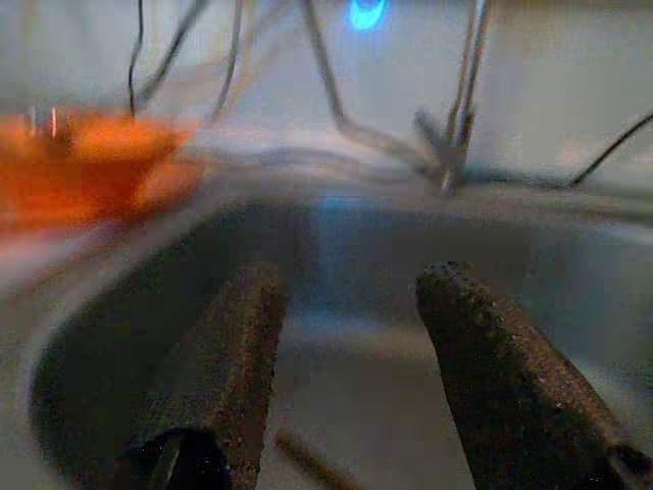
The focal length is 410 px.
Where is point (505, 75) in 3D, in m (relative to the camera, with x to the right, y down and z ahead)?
(0.196, -0.182, 0.444)

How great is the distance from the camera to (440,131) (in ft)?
1.29

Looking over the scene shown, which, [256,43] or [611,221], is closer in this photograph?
[611,221]

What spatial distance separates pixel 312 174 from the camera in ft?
1.57

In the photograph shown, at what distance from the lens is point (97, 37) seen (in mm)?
479

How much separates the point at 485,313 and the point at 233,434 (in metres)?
0.05

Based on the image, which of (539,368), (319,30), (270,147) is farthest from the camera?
(270,147)

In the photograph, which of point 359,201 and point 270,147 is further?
point 270,147

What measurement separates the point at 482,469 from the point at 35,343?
19.4 cm

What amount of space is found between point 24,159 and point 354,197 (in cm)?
27.3

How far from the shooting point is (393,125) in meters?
0.47

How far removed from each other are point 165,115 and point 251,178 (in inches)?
5.96

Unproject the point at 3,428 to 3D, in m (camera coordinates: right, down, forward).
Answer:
(-0.110, 0.064, 0.139)

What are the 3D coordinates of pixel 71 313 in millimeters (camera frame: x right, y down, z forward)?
(-133, 38, 212)

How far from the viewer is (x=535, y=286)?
41.6 cm

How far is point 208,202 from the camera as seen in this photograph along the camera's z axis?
380mm

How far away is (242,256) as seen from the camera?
0.40 meters

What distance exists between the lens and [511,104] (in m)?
0.46

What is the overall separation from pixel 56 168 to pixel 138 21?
281 millimetres

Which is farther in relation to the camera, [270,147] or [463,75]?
[270,147]

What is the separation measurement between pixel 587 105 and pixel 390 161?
220 mm

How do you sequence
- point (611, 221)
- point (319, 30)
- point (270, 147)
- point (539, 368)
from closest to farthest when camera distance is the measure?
point (539, 368)
point (611, 221)
point (319, 30)
point (270, 147)

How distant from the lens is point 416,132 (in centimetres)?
47.0
